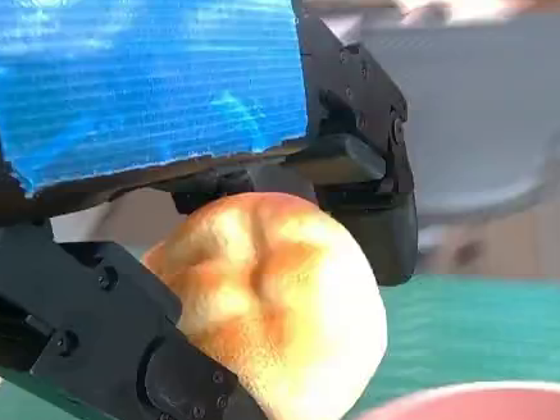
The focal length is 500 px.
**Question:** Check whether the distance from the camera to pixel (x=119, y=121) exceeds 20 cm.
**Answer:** Nope

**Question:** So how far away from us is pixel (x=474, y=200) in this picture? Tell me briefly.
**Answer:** About 85.8 cm from the camera.

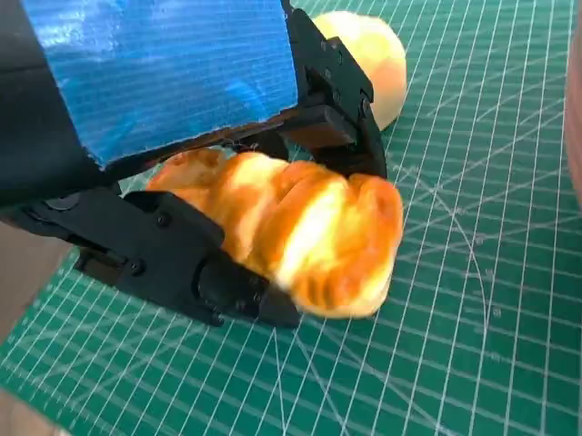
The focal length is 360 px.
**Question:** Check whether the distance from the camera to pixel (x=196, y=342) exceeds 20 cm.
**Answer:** Nope

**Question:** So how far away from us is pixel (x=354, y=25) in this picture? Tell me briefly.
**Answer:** About 16.0 cm from the camera.

